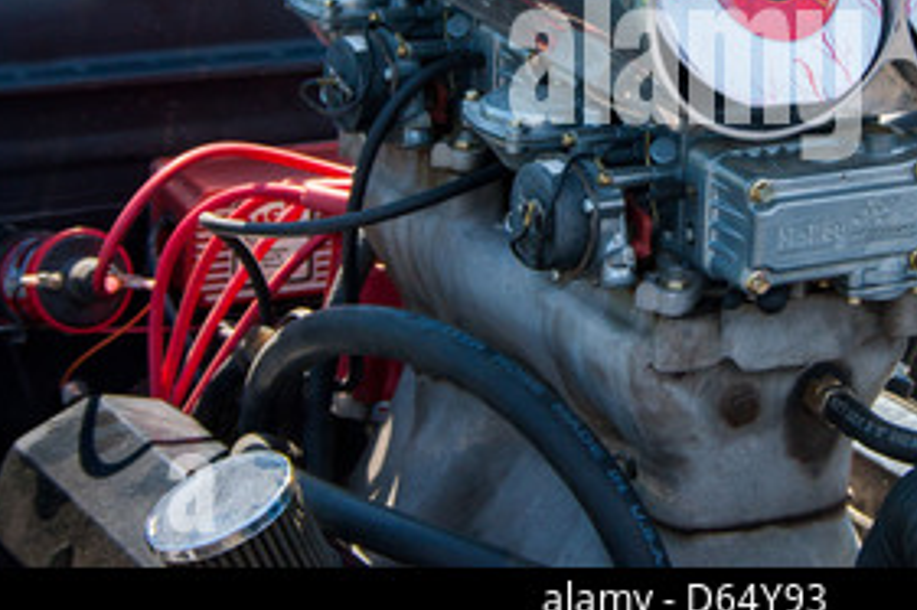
The depth of the cartoon eyeball sticker at (765,14) is 1.40 m.
